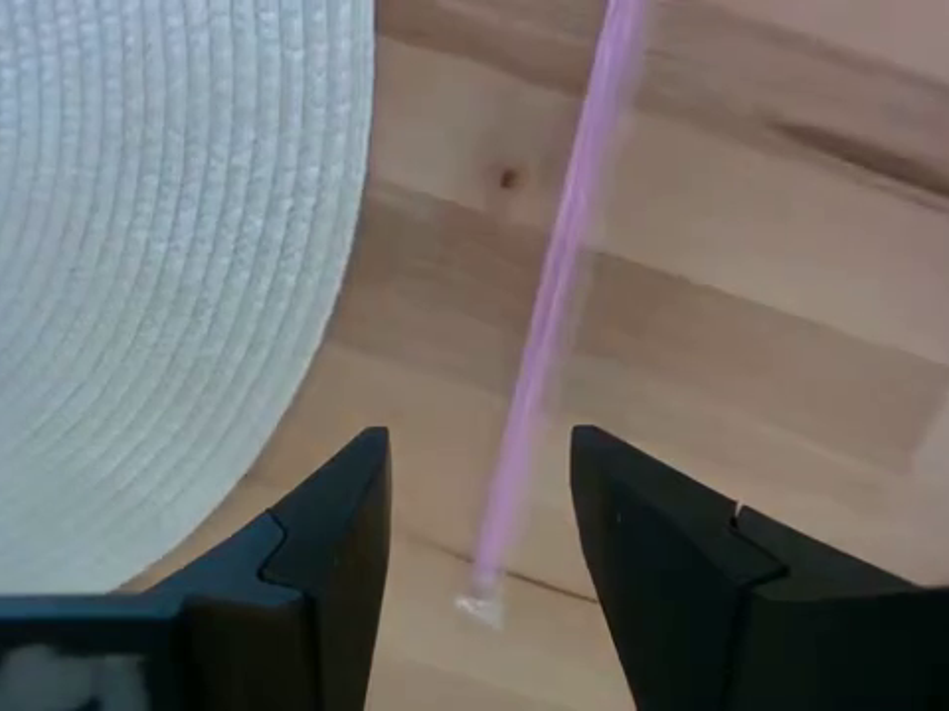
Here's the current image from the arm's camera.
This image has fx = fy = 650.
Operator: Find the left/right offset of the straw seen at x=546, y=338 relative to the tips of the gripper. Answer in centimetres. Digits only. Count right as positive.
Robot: +1.9
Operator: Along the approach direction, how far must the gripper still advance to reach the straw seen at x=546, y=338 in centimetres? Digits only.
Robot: 6.2
